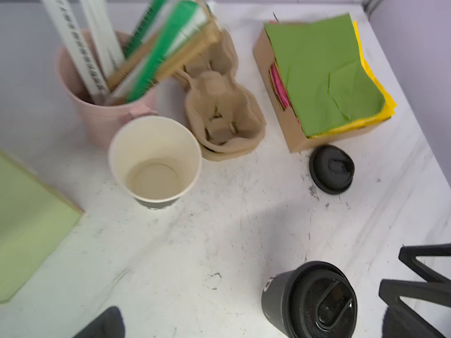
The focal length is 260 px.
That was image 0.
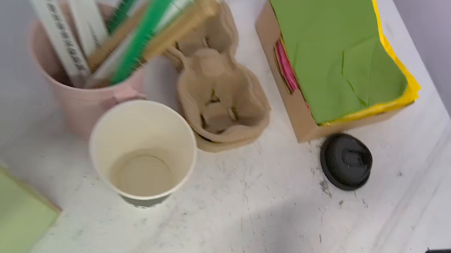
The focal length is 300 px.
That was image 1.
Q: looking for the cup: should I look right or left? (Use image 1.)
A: left
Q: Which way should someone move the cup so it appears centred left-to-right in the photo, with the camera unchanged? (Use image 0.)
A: right
